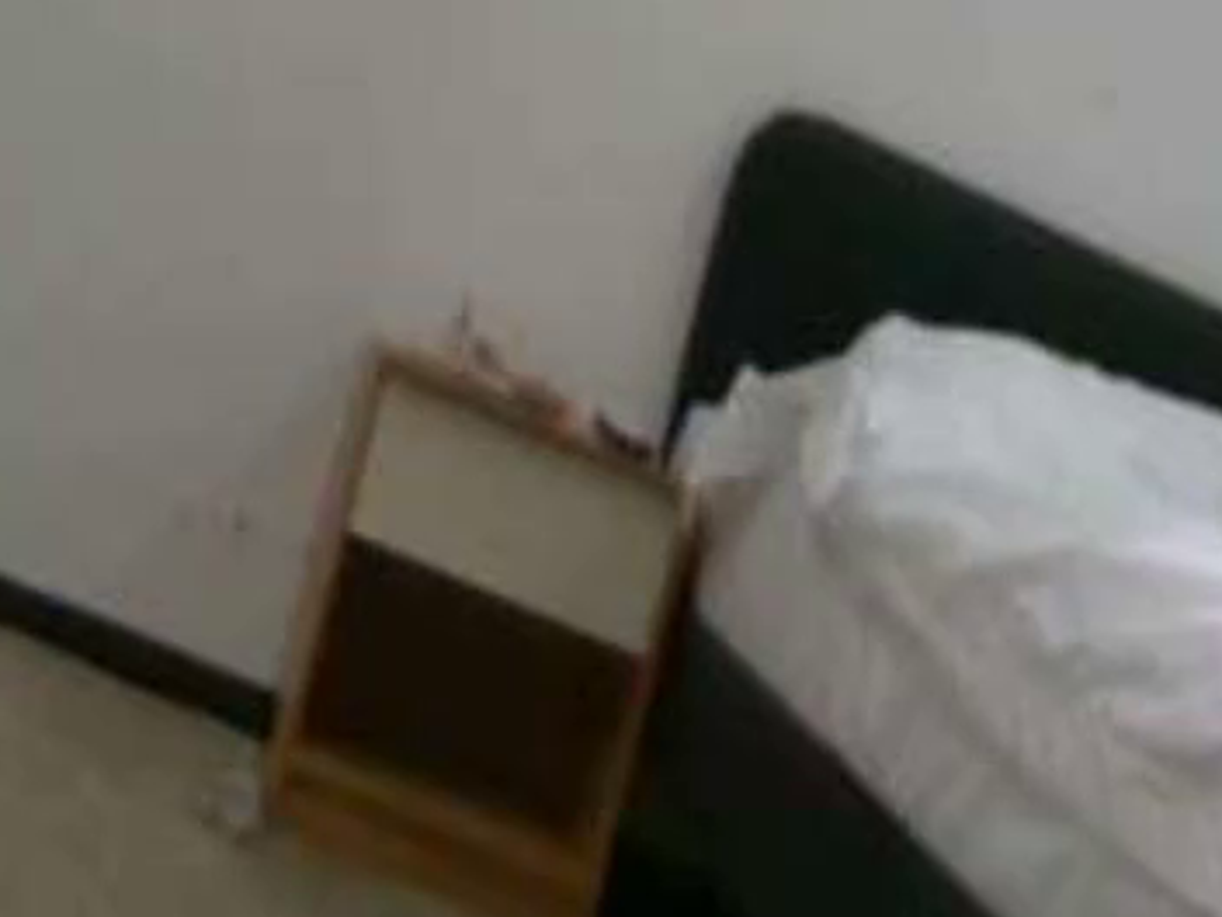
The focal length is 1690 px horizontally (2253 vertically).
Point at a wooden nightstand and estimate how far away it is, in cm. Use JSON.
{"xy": [491, 588], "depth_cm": 193.7}
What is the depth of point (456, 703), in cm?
200.2
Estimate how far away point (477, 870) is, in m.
1.94
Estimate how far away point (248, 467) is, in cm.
220.4
